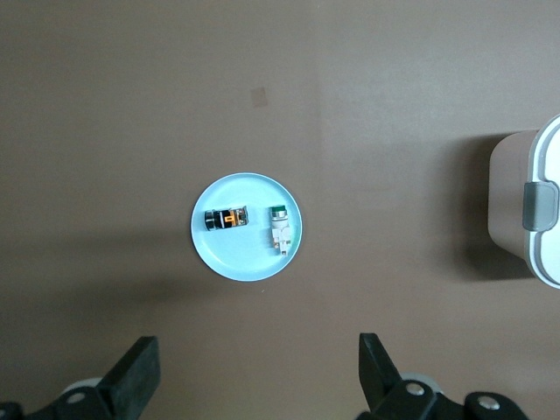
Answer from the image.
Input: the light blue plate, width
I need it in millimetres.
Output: around 189mm
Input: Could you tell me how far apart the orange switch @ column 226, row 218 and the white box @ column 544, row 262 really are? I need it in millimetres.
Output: around 453mm
